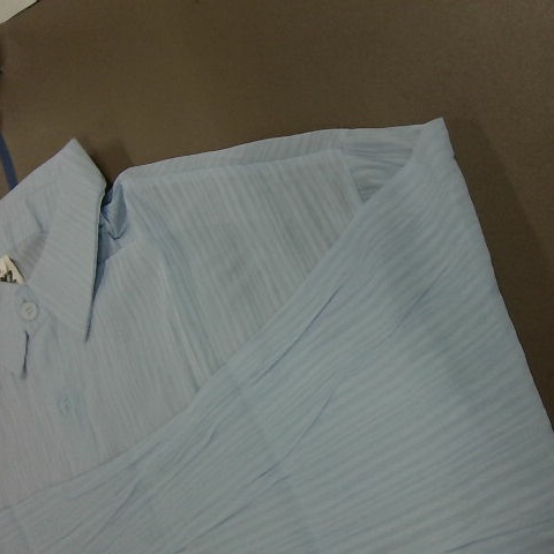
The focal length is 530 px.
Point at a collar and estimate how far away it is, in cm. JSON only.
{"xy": [53, 204], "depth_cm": 35.6}
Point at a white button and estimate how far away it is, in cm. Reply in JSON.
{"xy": [30, 311], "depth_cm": 36.4}
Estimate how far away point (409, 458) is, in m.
0.249
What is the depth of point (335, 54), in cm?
27.4
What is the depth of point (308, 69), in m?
0.281
